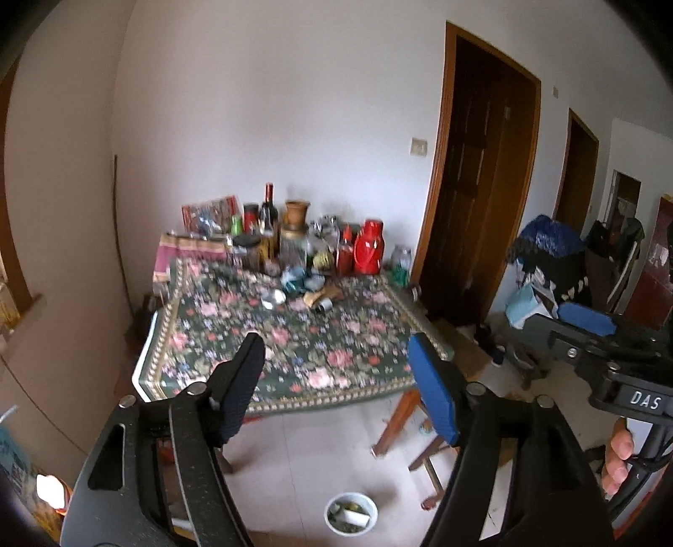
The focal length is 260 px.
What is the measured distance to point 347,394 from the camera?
0.542 metres

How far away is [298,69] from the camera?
31.36 inches

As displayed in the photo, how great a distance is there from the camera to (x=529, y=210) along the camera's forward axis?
144.9 cm

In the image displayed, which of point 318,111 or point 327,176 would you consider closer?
point 318,111

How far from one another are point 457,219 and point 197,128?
194.8 cm

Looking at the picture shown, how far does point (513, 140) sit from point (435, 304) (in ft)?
5.060

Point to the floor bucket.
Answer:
(351, 514)

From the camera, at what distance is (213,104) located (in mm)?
774

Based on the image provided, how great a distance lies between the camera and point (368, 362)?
55.6 cm

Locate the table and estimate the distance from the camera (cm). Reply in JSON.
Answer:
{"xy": [294, 336], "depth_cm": 60.9}

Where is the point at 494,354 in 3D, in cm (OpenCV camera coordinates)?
(107.9, 57.4, 147.0)

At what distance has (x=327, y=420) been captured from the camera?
1.105m

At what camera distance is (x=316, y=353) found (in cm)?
56.7

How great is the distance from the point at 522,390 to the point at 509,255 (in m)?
0.942

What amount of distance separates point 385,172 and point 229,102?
75.7 centimetres

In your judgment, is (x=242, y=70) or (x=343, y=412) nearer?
(x=242, y=70)

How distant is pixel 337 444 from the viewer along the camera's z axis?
0.989 m

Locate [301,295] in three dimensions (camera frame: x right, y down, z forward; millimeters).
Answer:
(-106, 73, 772)

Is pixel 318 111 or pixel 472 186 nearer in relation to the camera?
pixel 318 111
